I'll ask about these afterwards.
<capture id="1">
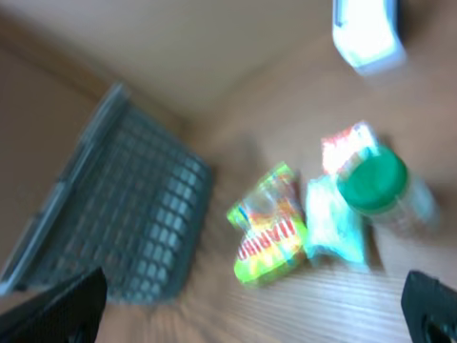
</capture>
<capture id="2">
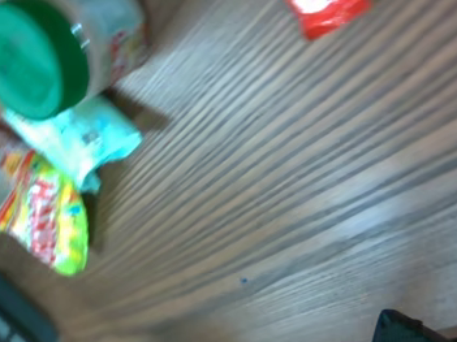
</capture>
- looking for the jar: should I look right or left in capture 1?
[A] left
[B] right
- B
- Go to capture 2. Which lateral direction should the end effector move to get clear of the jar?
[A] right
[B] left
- A
